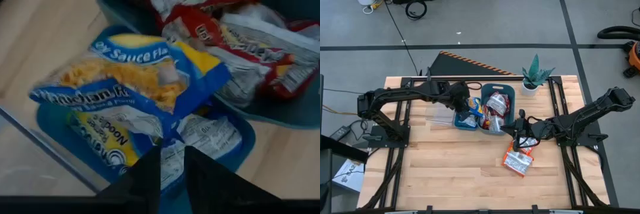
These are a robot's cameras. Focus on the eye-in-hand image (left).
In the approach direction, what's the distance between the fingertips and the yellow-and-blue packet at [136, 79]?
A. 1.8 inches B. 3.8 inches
A
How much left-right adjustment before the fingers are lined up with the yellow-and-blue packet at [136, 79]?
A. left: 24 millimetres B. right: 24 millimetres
A
